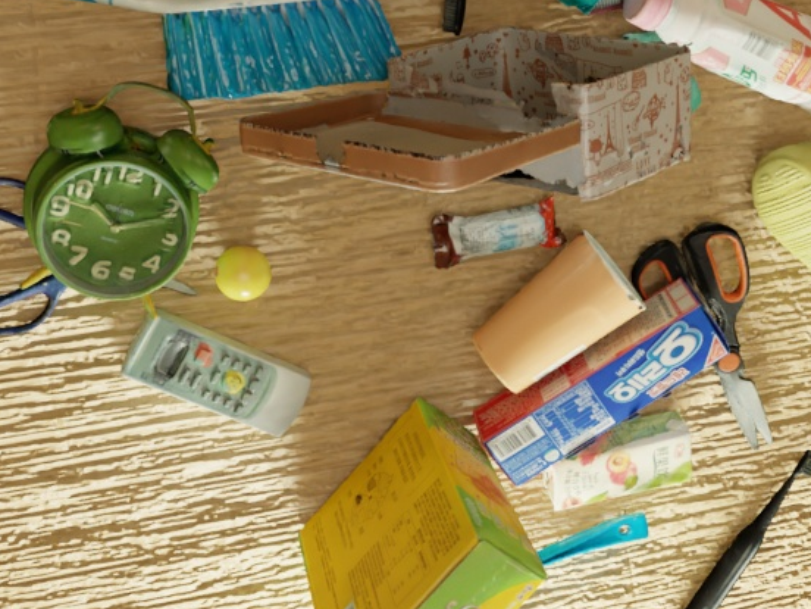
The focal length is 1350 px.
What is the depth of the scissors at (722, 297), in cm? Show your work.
Opposite edges: (638, 256), (772, 439)
True size parallel to the image plane ≈ 19.1 cm
Size in pixels = √((772 − 638)² + (439 − 256)²) = 227 px
Depth = focal length × true size ÷ size in pixels = 1350 × 19.1 ÷ 227 = 113.6 cm
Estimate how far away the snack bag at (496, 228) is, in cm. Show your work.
Opposite edges: (432, 243), (556, 219)
True size parallel to the image plane ≈ 9.6 cm
Size in pixels = √((556 − 432)² + (243 − 219)²) = 126 px
Depth = focal length × true size ÷ size in pixels = 1350 × 9.6 ÷ 126 = 102.9 cm
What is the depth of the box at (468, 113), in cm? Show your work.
Opposite edges: (240, 119), (691, 145)
True size parallel to the image plane ≈ 28.9 cm
Size in pixels = √((691 − 240)² + (145 − 119)²) = 452 px
Depth = focal length × true size ÷ size in pixels = 1350 × 28.9 ÷ 452 = 86.3 cm
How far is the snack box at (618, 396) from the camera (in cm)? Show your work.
Opposite edges: (489, 456), (709, 313)
True size parallel to the image plane ≈ 20.9 cm
Size in pixels = √((709 − 489)² + (456 − 313)²) = 262 px
Depth = focal length × true size ÷ size in pixels = 1350 × 20.9 ÷ 262 = 107.7 cm
